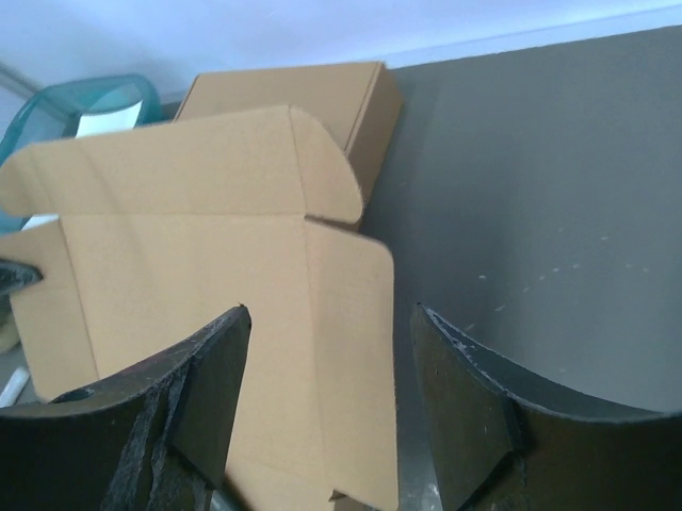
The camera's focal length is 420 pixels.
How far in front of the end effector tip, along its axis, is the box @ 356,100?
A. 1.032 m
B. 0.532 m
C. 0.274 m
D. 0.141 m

C

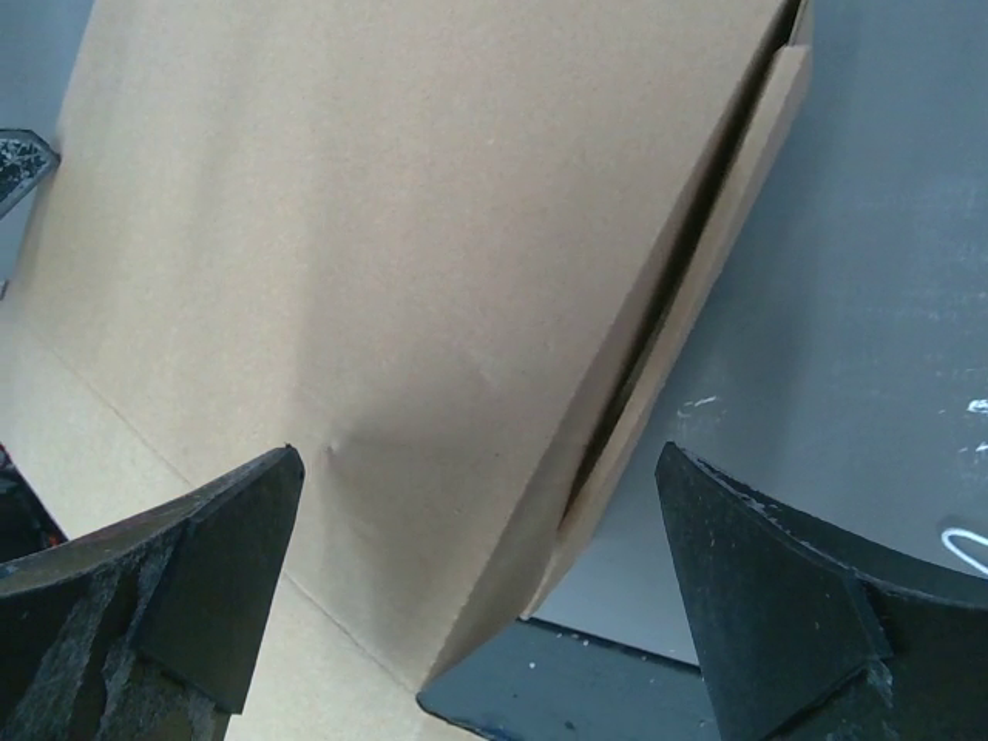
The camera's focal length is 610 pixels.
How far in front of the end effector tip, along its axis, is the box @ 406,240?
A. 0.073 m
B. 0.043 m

B

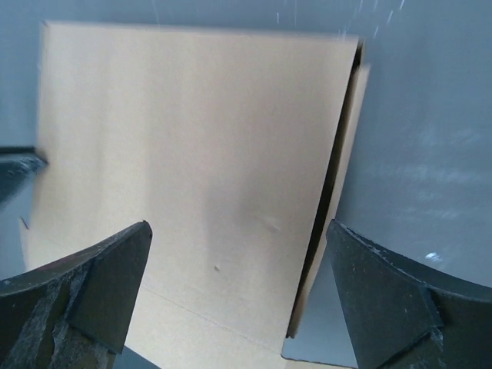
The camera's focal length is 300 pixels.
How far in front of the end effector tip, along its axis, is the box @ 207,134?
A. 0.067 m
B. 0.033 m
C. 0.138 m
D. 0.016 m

A

